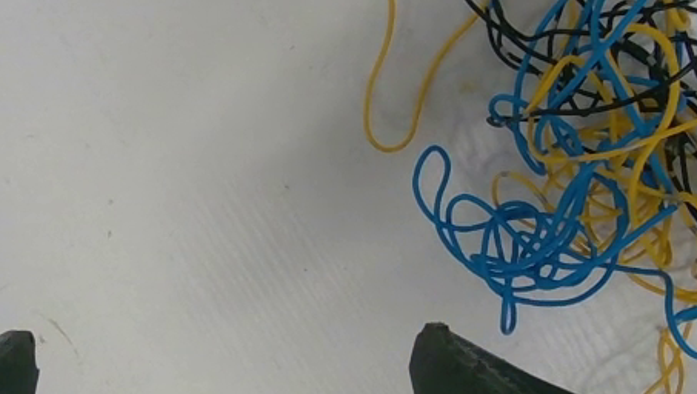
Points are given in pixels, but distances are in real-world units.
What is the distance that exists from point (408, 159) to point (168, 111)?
0.107 metres

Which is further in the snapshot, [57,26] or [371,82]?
[57,26]

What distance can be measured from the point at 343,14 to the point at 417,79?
0.037m

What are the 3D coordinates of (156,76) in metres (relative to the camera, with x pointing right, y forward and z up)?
(-0.084, 0.286, 0.053)

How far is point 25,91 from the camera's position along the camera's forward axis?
1.012ft

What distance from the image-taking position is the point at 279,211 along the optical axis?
11.17 inches

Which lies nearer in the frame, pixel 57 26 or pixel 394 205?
pixel 394 205

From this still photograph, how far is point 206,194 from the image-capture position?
0.292 m

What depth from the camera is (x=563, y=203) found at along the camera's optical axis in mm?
198

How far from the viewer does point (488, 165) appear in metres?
0.255

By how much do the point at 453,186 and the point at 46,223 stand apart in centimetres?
20.4

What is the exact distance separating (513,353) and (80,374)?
22.5cm

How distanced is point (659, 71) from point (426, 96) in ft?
0.268

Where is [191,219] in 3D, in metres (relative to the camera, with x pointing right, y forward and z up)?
(-0.072, 0.297, -0.010)

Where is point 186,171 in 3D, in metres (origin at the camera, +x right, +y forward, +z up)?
(-0.073, 0.292, 0.012)

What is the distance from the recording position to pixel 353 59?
0.261 meters

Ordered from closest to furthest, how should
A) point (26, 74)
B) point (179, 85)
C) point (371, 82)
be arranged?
point (371, 82) < point (179, 85) < point (26, 74)

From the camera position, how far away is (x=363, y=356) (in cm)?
28.7

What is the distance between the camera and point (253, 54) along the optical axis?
27.1cm

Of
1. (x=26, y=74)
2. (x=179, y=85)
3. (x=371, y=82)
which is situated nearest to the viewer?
(x=371, y=82)

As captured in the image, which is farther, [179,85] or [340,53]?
[179,85]

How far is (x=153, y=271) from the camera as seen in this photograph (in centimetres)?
31.1
